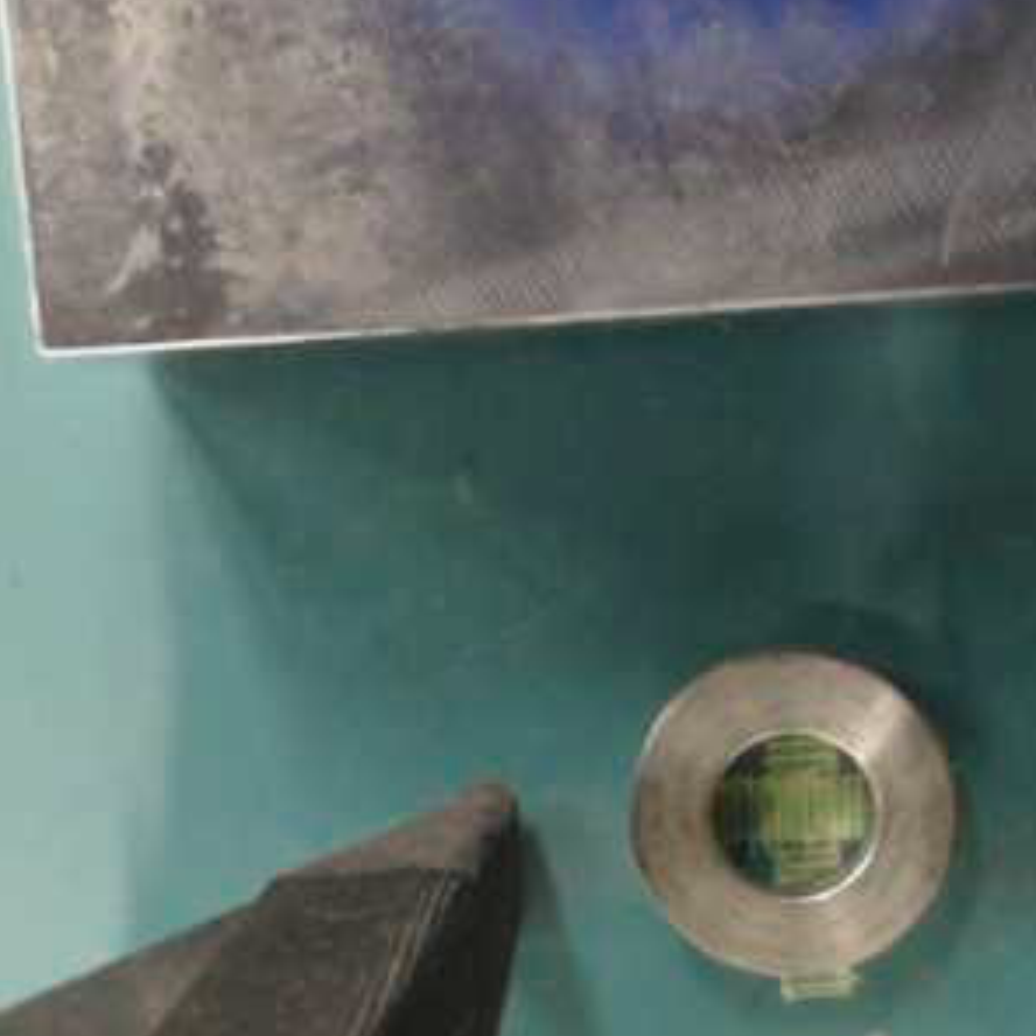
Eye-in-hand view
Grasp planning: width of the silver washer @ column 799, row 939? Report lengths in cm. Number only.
2.4
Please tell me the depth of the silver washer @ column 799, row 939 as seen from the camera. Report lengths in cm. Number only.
16.8
